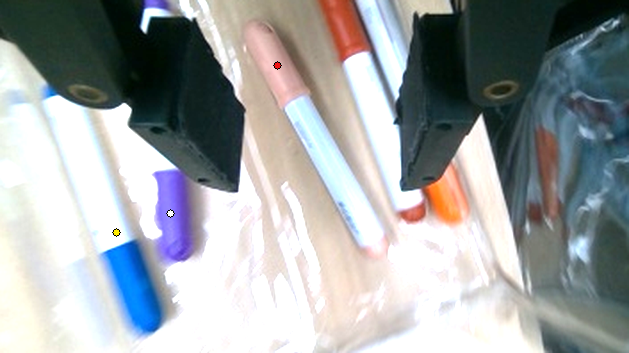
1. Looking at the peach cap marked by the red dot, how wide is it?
0.015m
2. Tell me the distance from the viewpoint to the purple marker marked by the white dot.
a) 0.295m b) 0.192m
b
